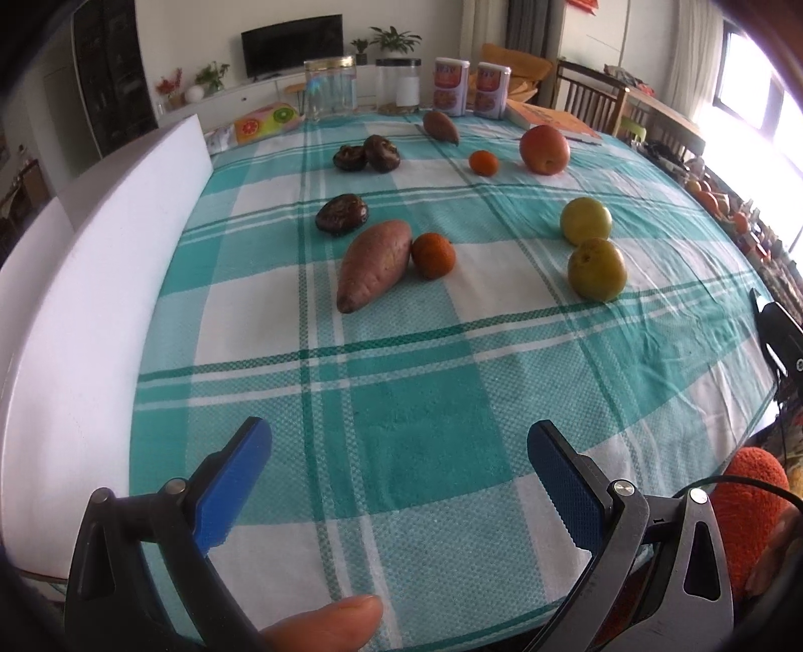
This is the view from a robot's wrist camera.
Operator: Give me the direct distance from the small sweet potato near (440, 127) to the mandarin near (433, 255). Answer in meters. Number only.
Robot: 0.296
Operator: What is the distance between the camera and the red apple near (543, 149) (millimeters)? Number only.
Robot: 302
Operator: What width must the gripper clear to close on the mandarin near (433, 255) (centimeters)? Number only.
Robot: 2.9
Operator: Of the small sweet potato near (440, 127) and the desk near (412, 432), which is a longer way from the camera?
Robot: small sweet potato
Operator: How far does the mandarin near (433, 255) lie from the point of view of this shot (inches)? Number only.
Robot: 7.9
